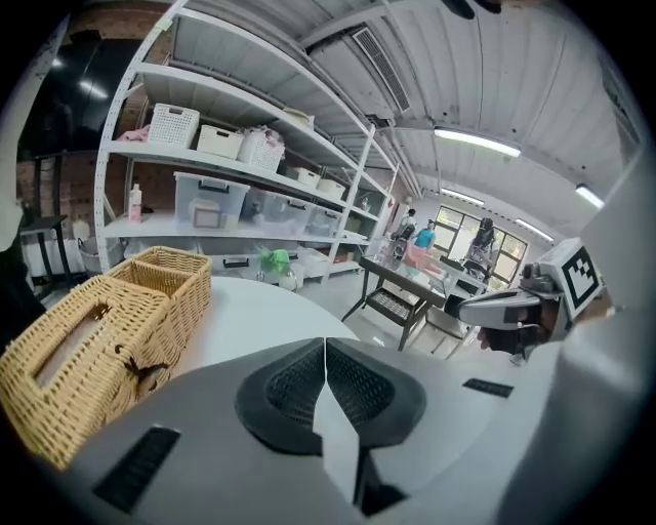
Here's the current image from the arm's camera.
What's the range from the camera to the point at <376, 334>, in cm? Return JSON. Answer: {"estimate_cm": 134.8}
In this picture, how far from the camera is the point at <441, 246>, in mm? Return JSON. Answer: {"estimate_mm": 4567}
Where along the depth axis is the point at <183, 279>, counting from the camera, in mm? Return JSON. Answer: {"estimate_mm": 169}
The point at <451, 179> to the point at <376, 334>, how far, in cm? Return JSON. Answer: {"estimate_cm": 392.6}
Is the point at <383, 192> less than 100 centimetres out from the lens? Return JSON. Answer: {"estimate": false}
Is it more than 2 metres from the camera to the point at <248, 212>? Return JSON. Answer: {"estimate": false}
